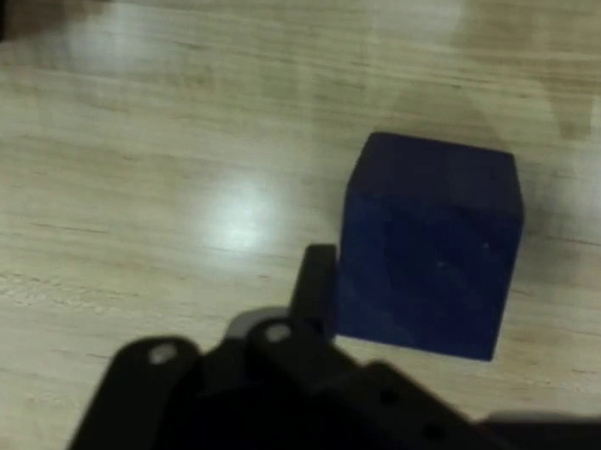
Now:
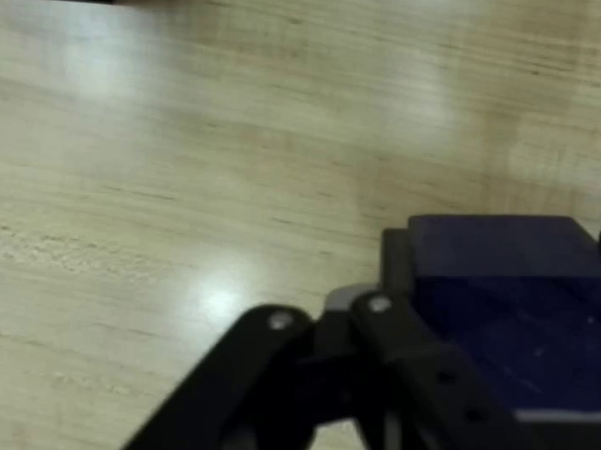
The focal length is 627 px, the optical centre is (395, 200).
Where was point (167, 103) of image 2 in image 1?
[79, 139]
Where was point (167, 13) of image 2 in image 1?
[61, 46]
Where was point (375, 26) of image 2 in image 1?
[280, 47]
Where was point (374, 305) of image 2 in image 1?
on the gripper
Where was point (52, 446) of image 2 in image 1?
out of view
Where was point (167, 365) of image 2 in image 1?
hidden
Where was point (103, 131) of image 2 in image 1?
[21, 171]
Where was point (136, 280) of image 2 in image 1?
[83, 309]
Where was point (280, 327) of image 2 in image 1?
on the gripper
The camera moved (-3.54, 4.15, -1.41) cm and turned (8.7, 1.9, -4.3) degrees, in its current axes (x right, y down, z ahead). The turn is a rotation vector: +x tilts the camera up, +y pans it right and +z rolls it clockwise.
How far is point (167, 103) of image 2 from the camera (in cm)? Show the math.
Same point in image 1: (79, 139)
Lens distortion: small
Corrected for the turn = (79, 139) rotated by (-8.7, -1.9, 4.3) degrees = (56, 210)
Disparity in x = 56 - 167 = -111 px
Pixels from centre = 56 - 395 = -339 px
Depth = (focal length * move right - pixels from centre * move ahead) / disparity = (627 * (-3.54) - (-339) * (-1.41)) / (-111) = (-2219.58 - 477.99) / (-111) = -2697.57 / (-111) = 24.3 cm
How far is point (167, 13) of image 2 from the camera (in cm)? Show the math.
Same point in image 1: (61, 46)
Lens distortion: small
Corrected for the turn = (61, 46) rotated by (-8.7, -1.9, 4.3) degrees = (53, 117)
Disparity in x = 53 - 167 = -114 px
Pixels from centre = 53 - 395 = -342 px
Depth = (focal length * move right - pixels from centre * move ahead) / disparity = (627 * (-3.54) - (-342) * (-1.41)) / (-114) = (-2219.58 - 482.22) / (-114) = -2701.8 / (-114) = 23.7 cm
